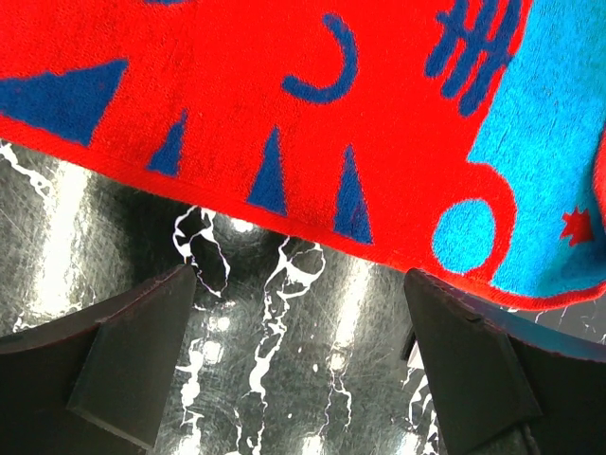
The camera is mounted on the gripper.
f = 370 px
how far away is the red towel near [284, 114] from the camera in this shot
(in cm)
Approximately 16.4 cm

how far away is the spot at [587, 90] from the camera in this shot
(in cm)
Approximately 22.2 cm

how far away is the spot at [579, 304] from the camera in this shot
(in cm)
Approximately 26.3 cm

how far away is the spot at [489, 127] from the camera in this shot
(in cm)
Approximately 20.3 cm

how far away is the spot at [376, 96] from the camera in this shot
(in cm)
Approximately 17.7 cm

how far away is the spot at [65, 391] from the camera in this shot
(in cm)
Approximately 7.1 cm

